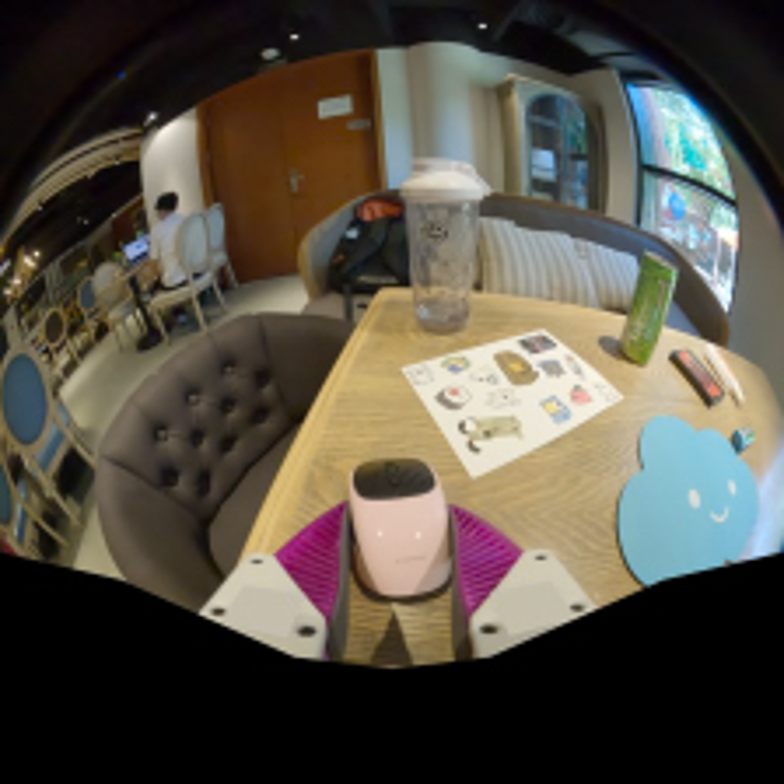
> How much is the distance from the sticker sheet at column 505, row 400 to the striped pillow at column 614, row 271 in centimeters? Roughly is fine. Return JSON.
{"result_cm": 114}
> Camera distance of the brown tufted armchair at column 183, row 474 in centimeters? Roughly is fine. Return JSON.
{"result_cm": 44}
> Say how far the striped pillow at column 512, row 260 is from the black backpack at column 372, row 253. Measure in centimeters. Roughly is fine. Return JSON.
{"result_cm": 52}
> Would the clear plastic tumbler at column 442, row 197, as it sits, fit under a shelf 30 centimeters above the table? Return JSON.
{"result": true}
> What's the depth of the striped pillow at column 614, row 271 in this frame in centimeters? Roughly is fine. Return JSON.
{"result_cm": 93}
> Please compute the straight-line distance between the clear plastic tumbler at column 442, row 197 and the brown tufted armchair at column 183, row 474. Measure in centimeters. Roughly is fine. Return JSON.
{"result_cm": 58}
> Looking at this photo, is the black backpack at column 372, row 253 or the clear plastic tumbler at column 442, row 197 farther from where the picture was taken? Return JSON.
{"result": "black backpack"}
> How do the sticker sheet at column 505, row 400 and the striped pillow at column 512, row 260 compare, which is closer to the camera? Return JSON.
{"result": "sticker sheet"}
